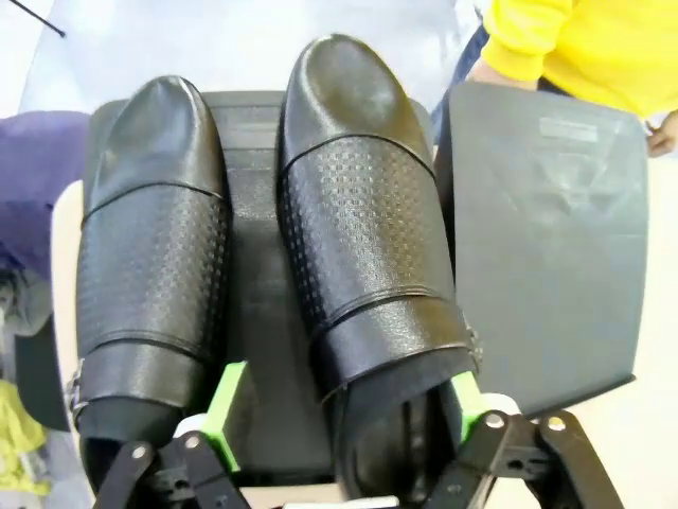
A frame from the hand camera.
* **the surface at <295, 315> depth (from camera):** 8.6 inches
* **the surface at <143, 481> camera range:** 3.3 inches
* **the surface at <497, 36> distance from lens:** 15.3 inches
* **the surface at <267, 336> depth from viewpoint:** 8.6 inches
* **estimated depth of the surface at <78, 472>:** 39.4 inches
